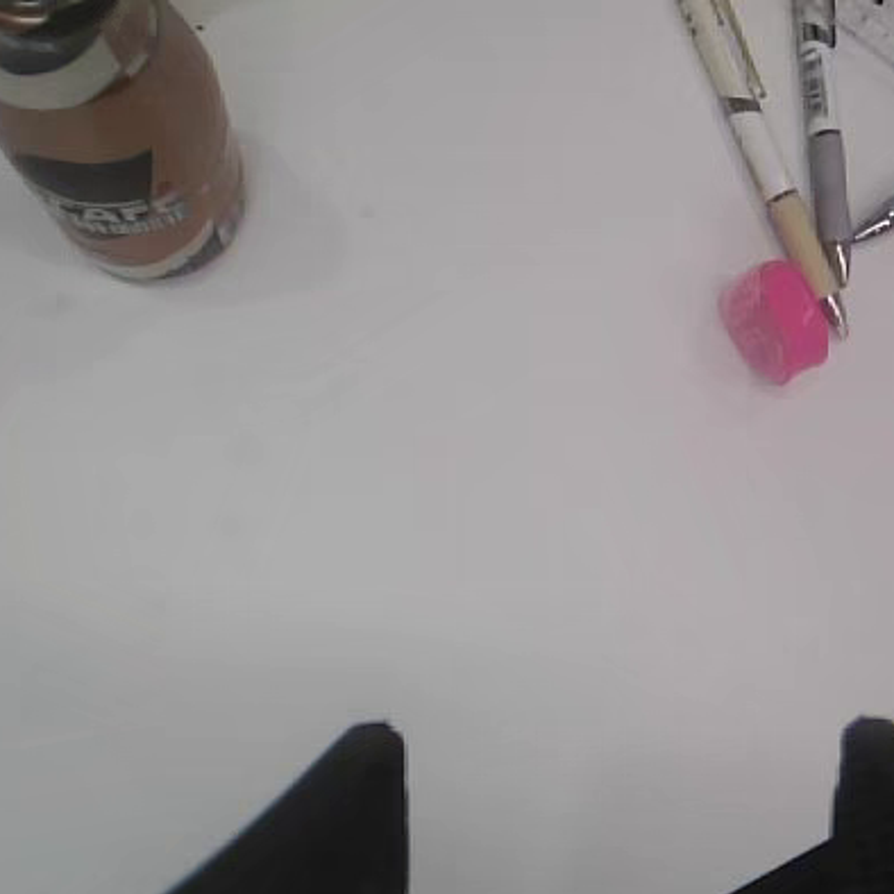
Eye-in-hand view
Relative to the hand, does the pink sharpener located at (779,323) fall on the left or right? right
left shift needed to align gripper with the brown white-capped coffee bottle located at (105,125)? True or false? true
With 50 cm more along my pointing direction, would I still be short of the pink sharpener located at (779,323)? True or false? false
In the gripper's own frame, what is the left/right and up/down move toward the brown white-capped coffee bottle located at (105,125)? 12.0 cm left and 6.2 cm up
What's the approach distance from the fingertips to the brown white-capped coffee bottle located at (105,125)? roughly 17.5 cm
